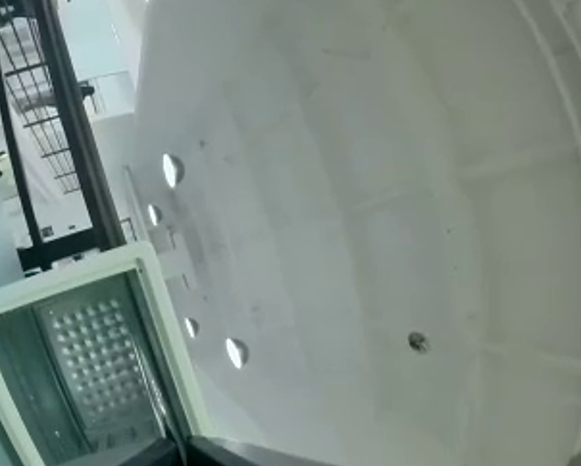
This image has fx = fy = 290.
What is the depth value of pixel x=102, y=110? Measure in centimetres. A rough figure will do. 436 centimetres
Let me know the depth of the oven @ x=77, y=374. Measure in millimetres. 405 millimetres
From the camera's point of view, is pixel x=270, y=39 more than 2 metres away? Yep
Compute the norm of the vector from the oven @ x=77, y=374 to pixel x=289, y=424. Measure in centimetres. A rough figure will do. 415 centimetres
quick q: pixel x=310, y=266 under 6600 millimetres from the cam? Yep
